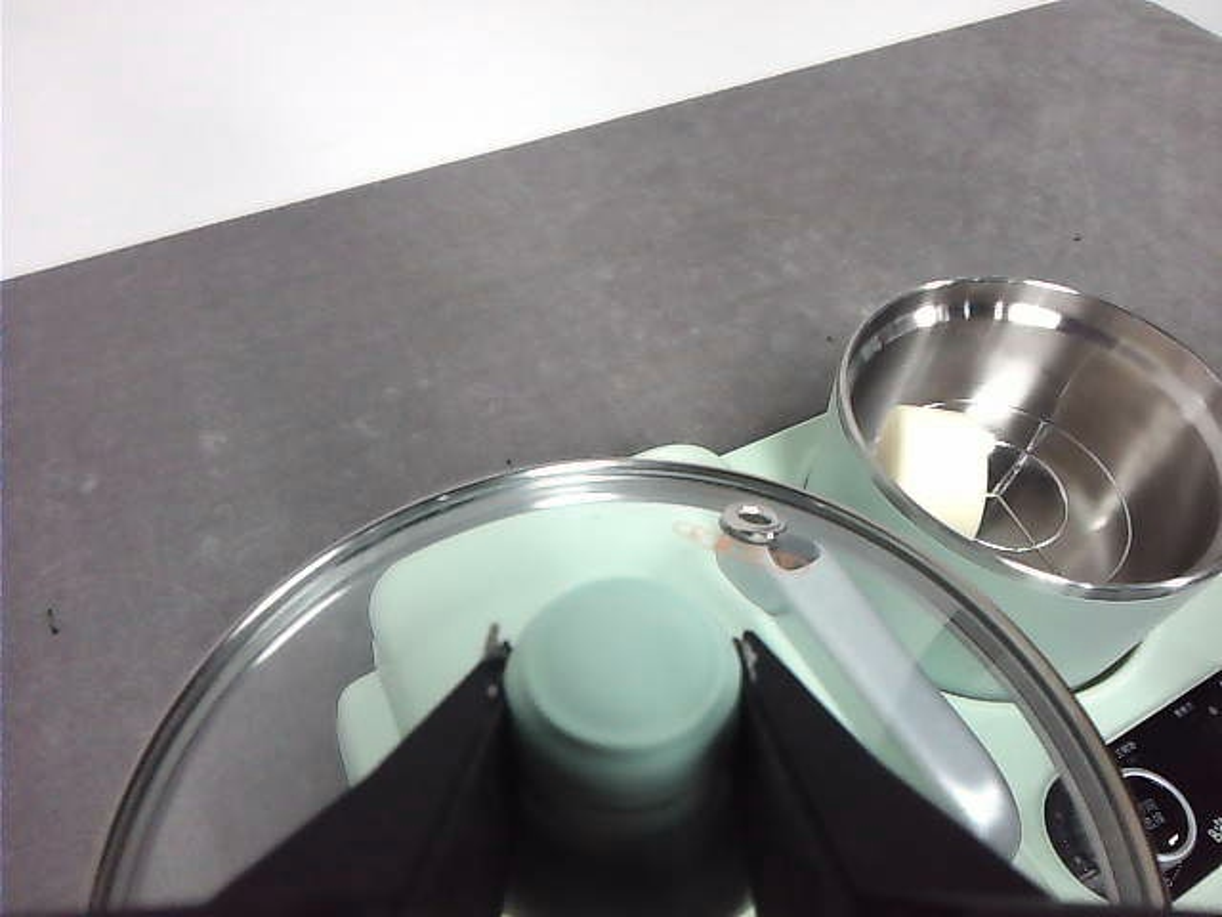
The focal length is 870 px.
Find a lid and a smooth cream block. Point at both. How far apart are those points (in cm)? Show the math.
Lid: at (774, 562), depth ~ 19.0 cm
Smooth cream block: at (930, 449), depth ~ 34.6 cm
Gap in the image plane ~ 9.2 cm
Depth gap = 34.6 - 19.0 = 15.6 cm
Distance = sqrt(gap in the image plane**2 + depth gap**2) = sqrt(9.2**2 + 15.6**2) = 18.1 cm
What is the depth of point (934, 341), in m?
0.38
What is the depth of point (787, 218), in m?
0.64
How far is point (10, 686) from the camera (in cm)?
39.2
